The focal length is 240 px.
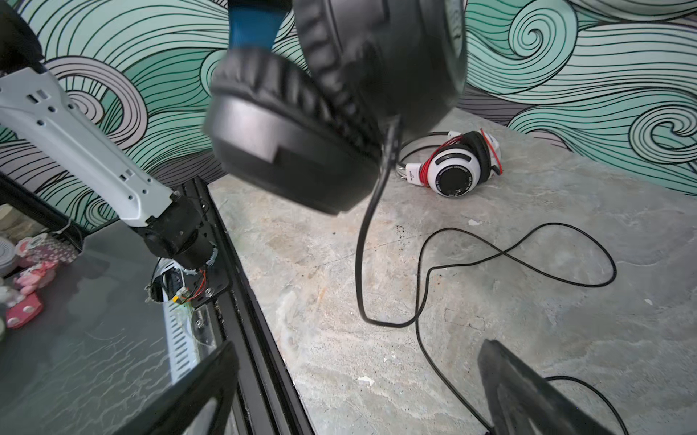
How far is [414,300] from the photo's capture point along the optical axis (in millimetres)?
396

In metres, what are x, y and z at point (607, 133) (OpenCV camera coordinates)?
(0.516, -0.158, 0.509)

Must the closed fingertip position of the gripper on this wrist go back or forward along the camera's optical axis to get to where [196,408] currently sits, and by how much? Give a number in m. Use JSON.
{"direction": "back", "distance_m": 0.028}

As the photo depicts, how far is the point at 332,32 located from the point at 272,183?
0.059 metres

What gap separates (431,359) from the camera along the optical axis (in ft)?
1.117

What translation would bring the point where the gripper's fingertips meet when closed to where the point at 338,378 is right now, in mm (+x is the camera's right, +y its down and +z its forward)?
(-27, 166, 249)

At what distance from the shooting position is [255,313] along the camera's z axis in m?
0.428

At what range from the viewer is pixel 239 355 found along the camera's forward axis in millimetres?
381

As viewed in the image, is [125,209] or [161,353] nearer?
[125,209]

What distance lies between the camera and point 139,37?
0.514m

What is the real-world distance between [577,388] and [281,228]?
523 mm

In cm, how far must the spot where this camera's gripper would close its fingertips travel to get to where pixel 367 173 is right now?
7.5

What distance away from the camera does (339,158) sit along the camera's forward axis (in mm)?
108

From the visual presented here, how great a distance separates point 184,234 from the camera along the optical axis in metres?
0.421

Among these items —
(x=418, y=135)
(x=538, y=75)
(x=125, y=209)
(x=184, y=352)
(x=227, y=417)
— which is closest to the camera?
(x=227, y=417)

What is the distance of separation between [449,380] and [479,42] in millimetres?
716

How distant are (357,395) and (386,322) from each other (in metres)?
0.098

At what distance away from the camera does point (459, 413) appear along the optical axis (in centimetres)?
30.0

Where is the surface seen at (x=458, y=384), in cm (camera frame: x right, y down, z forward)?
(13.0, 20.8, 31.9)

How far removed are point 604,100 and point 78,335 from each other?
3.547ft

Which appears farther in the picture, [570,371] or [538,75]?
[538,75]

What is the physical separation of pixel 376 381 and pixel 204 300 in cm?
33.0

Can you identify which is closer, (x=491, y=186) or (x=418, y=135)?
(x=418, y=135)

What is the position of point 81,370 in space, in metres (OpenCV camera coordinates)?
(-0.453, 0.240, 0.400)

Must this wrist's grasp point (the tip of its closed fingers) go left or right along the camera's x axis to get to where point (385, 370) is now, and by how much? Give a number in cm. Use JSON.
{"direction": "right", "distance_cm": 3.8}

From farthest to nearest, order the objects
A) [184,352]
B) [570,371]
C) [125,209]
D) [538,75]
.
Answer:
1. [538,75]
2. [184,352]
3. [125,209]
4. [570,371]

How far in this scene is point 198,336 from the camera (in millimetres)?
407
